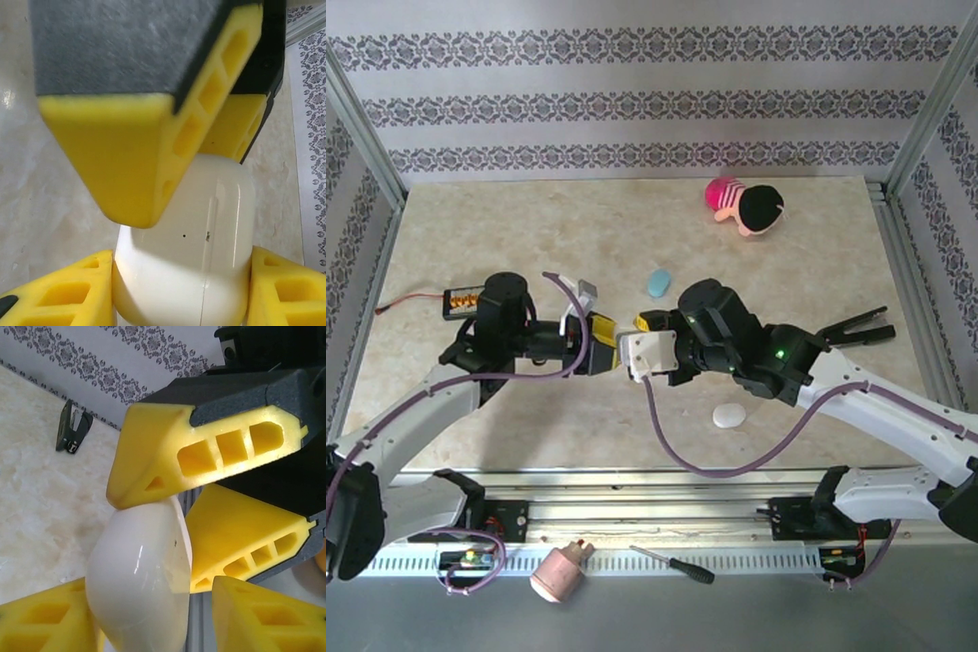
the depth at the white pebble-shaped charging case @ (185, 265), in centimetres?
7.7
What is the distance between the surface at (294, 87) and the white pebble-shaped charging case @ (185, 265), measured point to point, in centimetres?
76.9
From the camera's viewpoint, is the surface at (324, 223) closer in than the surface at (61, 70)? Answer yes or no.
No.
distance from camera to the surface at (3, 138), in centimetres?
28.0
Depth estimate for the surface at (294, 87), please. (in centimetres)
71.8
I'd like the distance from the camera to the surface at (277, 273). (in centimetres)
7.2
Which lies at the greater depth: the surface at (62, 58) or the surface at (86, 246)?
surface at (86, 246)
